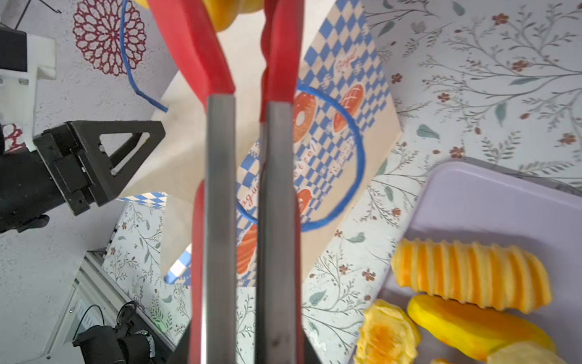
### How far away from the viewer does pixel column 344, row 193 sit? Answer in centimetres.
around 41.7 centimetres

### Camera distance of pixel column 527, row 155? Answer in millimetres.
around 405 millimetres

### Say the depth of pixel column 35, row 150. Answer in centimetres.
around 20.2 centimetres

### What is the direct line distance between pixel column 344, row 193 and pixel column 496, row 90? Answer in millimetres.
around 242 millimetres

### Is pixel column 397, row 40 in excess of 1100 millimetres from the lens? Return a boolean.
false

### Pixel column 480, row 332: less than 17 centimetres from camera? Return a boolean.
false

